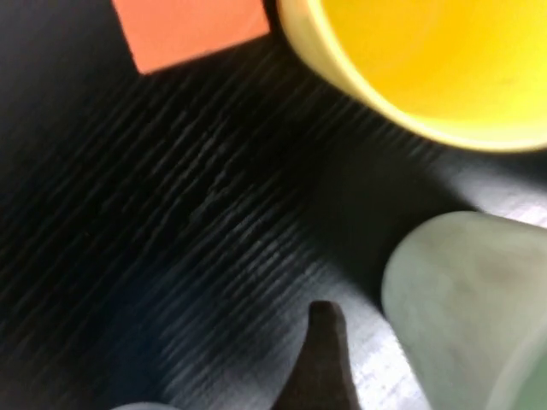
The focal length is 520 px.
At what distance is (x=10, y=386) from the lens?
0.632 feet

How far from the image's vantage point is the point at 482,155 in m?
0.20

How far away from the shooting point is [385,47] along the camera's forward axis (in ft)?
0.57

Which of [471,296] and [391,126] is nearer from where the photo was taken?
[471,296]

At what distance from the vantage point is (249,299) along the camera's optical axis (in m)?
0.20

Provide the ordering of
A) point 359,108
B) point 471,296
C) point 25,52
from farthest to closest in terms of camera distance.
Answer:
point 359,108, point 25,52, point 471,296

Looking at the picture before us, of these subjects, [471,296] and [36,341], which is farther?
[36,341]

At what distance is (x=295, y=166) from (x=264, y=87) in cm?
3.0

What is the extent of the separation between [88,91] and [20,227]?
53 mm

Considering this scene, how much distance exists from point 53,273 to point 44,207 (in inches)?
0.95

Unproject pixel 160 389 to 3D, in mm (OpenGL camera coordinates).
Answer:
(-44, -69, -201)

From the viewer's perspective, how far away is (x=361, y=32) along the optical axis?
174 millimetres

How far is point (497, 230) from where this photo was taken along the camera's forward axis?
0.538ft

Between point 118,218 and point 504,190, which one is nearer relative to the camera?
point 118,218

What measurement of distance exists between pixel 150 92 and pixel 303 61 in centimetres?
5.4

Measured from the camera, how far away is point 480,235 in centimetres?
16.4

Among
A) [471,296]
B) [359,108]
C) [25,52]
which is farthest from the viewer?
[359,108]

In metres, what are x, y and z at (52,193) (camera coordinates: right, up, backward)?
(-0.077, 0.006, -0.180)

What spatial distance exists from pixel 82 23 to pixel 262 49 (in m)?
0.06

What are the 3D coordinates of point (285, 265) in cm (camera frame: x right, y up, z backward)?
(0.4, -2.1, -20.0)

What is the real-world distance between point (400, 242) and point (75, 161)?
0.401ft

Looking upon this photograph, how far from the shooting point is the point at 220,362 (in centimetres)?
20.3

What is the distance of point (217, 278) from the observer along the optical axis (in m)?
0.20
